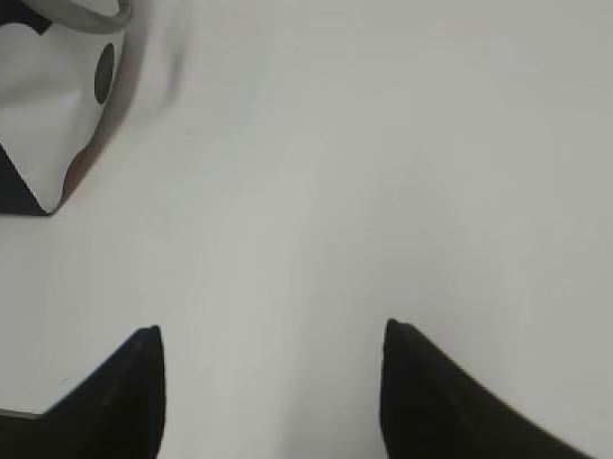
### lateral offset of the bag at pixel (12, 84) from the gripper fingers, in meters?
0.162 meters left

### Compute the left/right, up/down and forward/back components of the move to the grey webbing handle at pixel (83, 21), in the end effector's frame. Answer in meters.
0.121 meters left, 0.058 meters up and 0.309 meters forward

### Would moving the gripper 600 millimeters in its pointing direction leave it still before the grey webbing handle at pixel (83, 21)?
no

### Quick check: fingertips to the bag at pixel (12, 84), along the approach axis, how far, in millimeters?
276 millimeters

